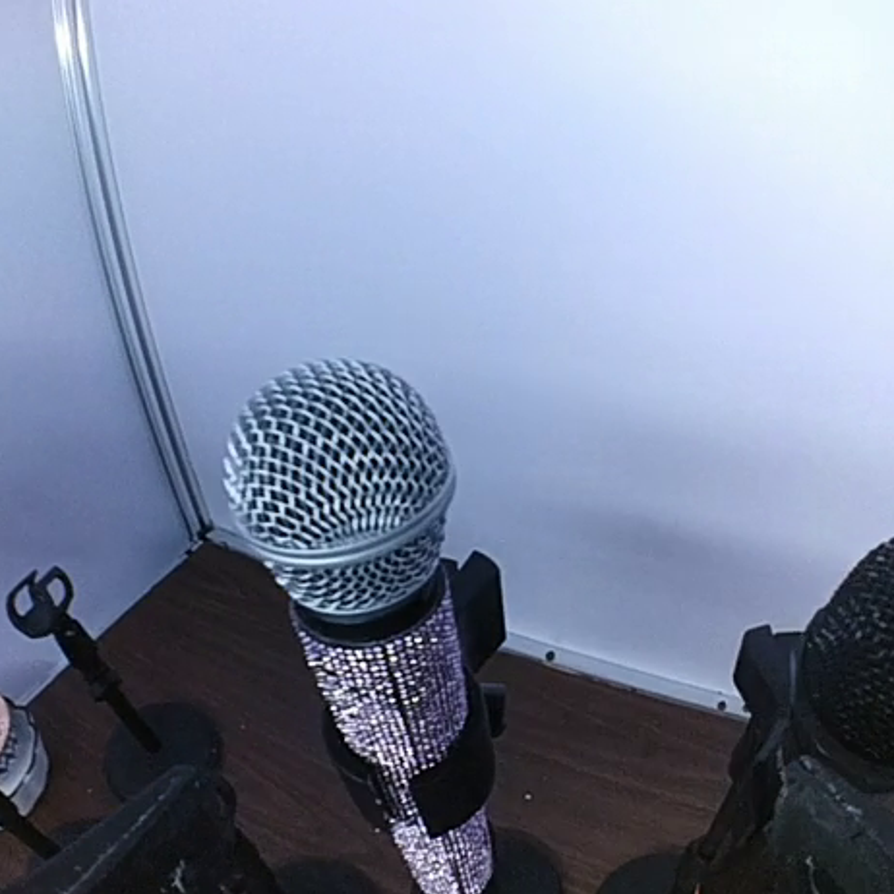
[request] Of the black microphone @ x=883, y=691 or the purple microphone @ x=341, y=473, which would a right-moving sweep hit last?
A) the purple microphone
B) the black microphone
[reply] B
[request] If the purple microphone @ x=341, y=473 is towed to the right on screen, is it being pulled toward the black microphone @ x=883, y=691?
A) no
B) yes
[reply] B
